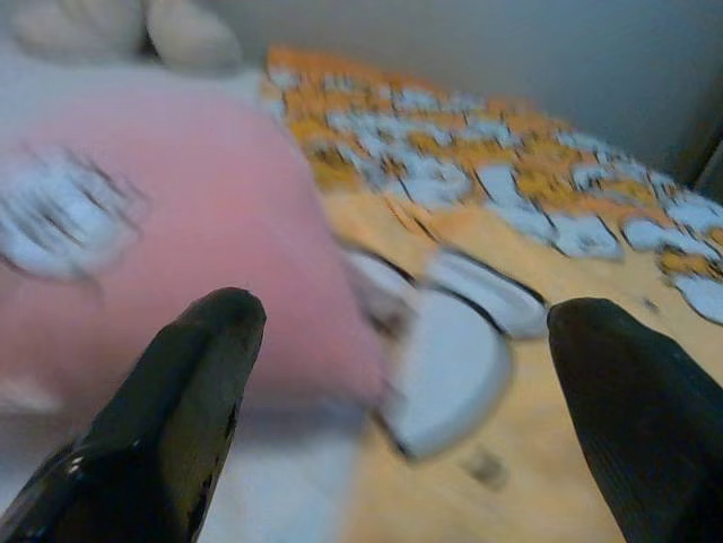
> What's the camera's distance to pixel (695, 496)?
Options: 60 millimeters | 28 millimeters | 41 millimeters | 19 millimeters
60 millimeters
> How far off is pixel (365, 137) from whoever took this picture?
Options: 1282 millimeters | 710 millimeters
710 millimeters
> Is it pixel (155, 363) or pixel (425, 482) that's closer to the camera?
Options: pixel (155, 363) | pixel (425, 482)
pixel (155, 363)
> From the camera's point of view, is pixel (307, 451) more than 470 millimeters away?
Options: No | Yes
No
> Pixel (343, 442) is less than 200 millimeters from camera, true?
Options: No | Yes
No
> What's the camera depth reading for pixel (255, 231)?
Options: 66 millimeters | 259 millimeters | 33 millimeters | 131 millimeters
259 millimeters
